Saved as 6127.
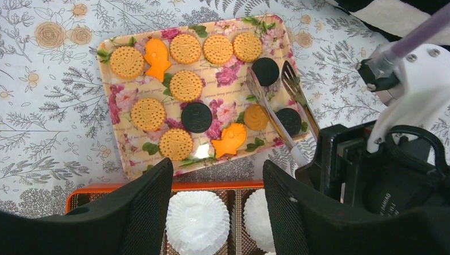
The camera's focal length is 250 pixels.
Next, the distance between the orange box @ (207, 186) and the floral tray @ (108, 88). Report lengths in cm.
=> 19.6 centimeters
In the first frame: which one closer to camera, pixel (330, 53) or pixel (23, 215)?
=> pixel (23, 215)
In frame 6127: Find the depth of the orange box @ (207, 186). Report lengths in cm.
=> 32.0 centimeters
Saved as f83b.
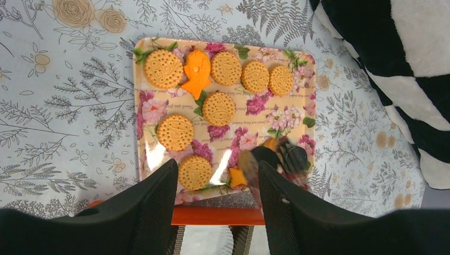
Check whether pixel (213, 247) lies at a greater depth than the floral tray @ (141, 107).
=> yes
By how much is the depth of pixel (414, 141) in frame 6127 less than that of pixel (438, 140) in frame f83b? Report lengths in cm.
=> 29.3 centimeters
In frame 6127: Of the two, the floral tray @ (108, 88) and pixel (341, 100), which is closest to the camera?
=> the floral tray @ (108, 88)
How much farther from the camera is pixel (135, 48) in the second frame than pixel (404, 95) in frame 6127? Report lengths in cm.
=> 12.8 centimeters
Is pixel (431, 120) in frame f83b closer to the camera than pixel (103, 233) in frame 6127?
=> no
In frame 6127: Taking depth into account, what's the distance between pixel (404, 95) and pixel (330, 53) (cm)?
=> 31.3 centimeters
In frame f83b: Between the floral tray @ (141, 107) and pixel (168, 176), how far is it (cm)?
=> 20.1 centimeters
